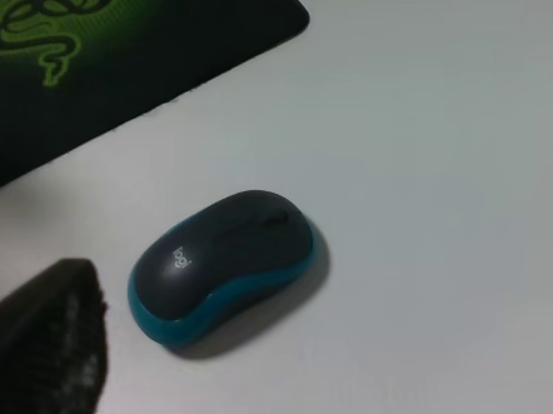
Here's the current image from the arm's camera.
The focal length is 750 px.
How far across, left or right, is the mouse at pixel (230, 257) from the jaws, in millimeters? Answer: 69 mm left
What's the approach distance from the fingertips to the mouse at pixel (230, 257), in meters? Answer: 0.220 m
